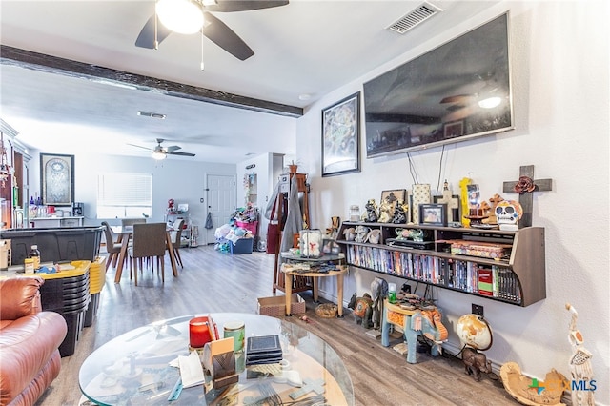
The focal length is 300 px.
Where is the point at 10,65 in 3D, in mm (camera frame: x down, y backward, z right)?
(-1217, -2615, -2607)

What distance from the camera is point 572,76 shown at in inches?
68.0

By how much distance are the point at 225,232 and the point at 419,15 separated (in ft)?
21.2

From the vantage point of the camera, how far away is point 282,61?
282 cm

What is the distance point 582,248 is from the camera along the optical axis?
1695 millimetres

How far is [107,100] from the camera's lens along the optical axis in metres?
3.79

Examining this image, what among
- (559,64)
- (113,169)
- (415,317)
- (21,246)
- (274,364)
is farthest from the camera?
(113,169)

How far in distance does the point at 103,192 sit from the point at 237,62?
263 inches

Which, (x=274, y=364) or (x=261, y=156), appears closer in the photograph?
(x=274, y=364)

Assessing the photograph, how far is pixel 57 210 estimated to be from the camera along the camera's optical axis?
695 centimetres

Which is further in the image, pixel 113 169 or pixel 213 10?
pixel 113 169

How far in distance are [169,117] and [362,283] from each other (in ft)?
12.3

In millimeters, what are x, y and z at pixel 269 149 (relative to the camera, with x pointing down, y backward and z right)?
(-1278, -7023, -848)

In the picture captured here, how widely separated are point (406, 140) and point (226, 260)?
487 cm

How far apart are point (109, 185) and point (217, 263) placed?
4063 millimetres

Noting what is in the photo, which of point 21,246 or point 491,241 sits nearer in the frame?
point 491,241

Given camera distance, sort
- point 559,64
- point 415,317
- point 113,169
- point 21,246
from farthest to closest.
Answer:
point 113,169, point 21,246, point 415,317, point 559,64

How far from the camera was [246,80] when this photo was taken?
3.29 meters

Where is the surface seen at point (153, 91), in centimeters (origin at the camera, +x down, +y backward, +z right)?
(-120, -321, -164)

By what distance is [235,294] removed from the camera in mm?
3871

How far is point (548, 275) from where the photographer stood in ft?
6.00

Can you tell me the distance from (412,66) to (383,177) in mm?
1028

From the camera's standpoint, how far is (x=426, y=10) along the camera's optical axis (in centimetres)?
211
